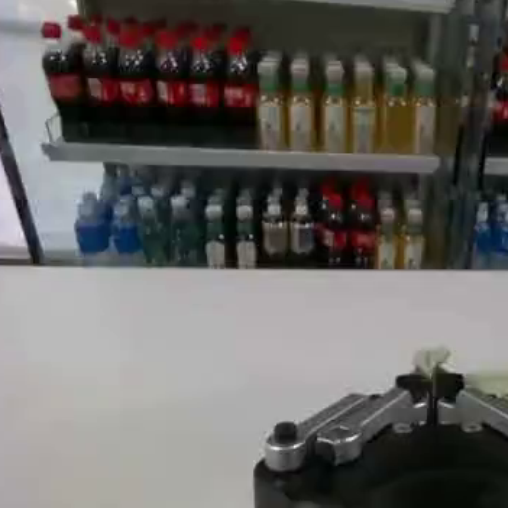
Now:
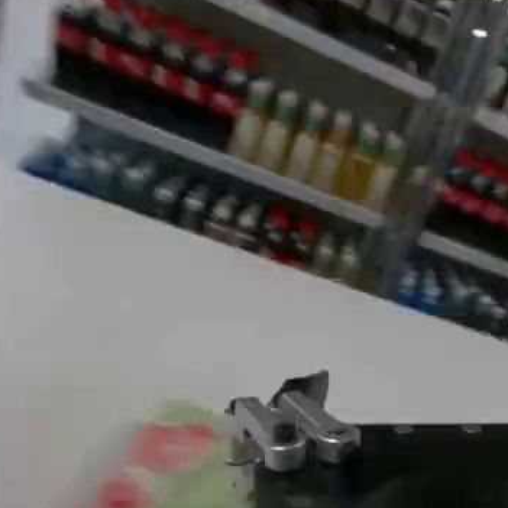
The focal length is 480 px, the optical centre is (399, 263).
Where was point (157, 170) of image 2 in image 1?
[197, 189]
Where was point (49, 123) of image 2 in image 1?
[88, 177]
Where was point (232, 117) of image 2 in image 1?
[251, 108]
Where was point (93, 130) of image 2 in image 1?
[126, 170]
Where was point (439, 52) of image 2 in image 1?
out of view
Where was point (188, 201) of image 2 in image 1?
[238, 210]
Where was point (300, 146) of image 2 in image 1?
[328, 114]
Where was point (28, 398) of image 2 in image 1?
out of view
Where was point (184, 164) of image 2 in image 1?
[222, 171]
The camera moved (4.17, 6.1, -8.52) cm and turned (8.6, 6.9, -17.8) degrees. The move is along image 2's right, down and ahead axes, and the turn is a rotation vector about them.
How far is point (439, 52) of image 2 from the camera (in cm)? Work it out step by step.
Same point in image 1: out of view, so can't triangulate
Estimated depth ≈ 122.4 cm
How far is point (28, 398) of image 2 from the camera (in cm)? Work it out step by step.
Same point in image 1: out of view, so can't triangulate
Estimated depth ≈ 27.0 cm
